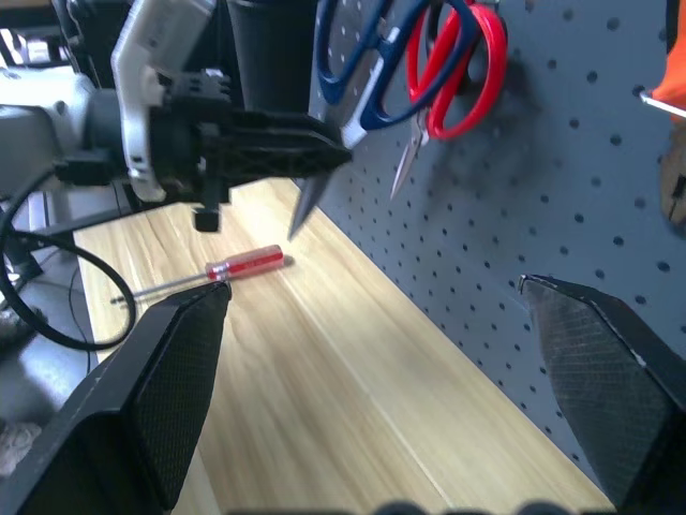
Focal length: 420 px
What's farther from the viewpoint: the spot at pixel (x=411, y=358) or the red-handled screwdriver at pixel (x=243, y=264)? The red-handled screwdriver at pixel (x=243, y=264).
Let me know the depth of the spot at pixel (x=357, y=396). 14.0 in.
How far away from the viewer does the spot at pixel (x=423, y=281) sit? 16.0 in.
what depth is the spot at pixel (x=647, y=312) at 9.0 in.
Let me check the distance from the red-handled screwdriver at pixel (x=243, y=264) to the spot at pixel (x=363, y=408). 8.2 in.
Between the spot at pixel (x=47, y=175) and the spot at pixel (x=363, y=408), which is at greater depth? The spot at pixel (x=363, y=408).
